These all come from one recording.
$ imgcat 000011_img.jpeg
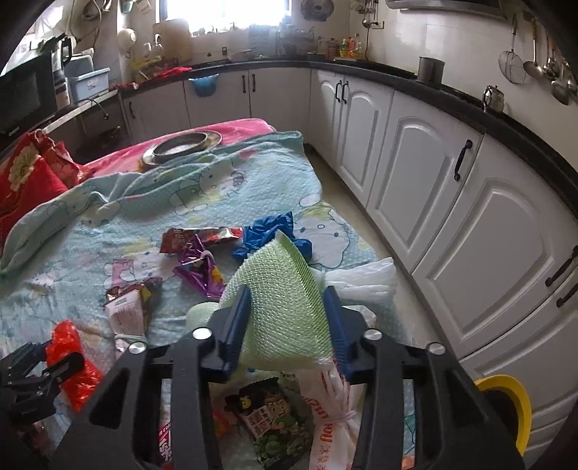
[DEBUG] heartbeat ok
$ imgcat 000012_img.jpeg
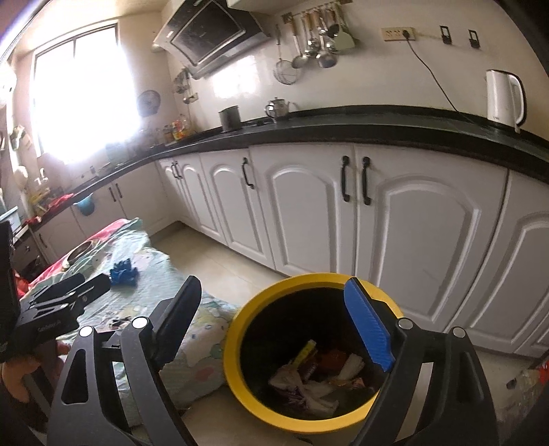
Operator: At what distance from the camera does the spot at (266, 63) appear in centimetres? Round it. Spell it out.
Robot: one hundred three centimetres
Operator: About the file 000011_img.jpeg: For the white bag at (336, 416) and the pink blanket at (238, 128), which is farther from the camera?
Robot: the pink blanket
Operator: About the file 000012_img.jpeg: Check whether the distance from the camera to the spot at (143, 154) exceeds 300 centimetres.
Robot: no
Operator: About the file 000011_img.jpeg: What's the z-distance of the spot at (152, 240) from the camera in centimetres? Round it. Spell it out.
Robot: twenty-six centimetres
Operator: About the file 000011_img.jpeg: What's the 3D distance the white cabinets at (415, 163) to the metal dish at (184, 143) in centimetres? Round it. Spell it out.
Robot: seventy-one centimetres
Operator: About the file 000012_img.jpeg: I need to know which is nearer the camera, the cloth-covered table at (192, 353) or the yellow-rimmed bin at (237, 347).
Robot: the cloth-covered table
